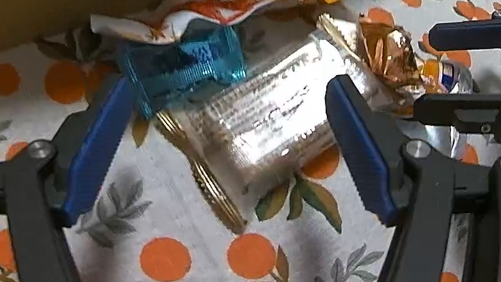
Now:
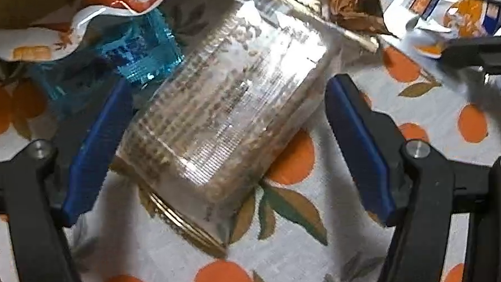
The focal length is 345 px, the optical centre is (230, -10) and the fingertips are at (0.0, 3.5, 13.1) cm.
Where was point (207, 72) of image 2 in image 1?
[275, 81]
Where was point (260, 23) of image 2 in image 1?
[317, 49]
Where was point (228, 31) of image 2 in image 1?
[291, 54]
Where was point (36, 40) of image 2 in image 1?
[130, 28]
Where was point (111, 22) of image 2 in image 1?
[200, 26]
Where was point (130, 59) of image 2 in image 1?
[211, 58]
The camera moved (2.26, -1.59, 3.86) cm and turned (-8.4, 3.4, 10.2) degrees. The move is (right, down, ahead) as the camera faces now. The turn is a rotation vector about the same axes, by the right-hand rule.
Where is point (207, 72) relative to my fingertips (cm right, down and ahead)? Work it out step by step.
Same point in image 1: (275, 81)
Lens distortion: small
Corrected for the turn = (275, 81) rotated by (8.4, -3.4, -10.2) degrees = (264, 21)
Shift in x = 264 - 207 = 57 px
Pixels from centre = 264 - 230 = 34 px
Depth = (focal length × move right - pixels from centre × move ahead) / shift = (345 × 2.26 - 34 × 3.86) / 57 = (779.7 - 131.24) / 57 = 648.46 / 57 = 11.4 cm
Right of the camera = (x - centre x) × depth / focal length = (207 - 230) × 11.4 / 345 = -0.8 cm
Down from the camera = (y - centre y) × depth / focal length = (72 - (-10)) × 11.4 / 345 = 2.7 cm
Offset = (right, down, depth) - fingertips = (-0.8, 2.7, 11.4) - (0.0, 3.5, 13.1) = (-0.8, -0.8, -1.7) cm
Between the fingers? maybe
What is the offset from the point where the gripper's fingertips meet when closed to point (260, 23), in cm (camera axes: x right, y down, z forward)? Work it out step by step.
Same point in image 1: (317, 49)
Lens distortion: small
Corrected for the turn = (317, 49) rotated by (8.4, -3.4, -10.2) degrees = (299, -16)
Shift in x = 299 - 260 = 39 px
Pixels from centre = 299 - 230 = 69 px
Depth = (focal length × move right - pixels from centre × move ahead) / shift = (345 × 2.26 - 69 × 3.86) / 39 = (779.7 - 266.34) / 39 = 513.36 / 39 = 13.2 cm
Right of the camera = (x - centre x) × depth / focal length = (260 - 230) × 13.2 / 345 = 1.1 cm
Down from the camera = (y - centre y) × depth / focal length = (23 - (-10)) × 13.2 / 345 = 1.3 cm
Offset = (right, down, depth) - fingertips = (1.1, 1.3, 13.2) - (0.0, 3.5, 13.1) = (1.1, -2.2, 0.1) cm
Between the fingers? no
